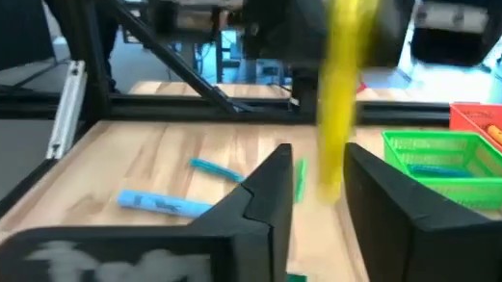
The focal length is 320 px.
Input: Would it be incorrect to say the slim green marker located at [302, 163] sits farther from the lens than the yellow marker located at [347, 27]?
Output: No.
Input: If a ripple spread out evenly in all directions from the camera, which object would it pass second, the slim green marker located at [302, 163] or the yellow marker located at [347, 27]?
Output: The slim green marker.
Input: Reading the picture as a north-up map, is the slim green marker located at [302, 163] further south than the yellow marker located at [347, 27]?
Output: Yes.
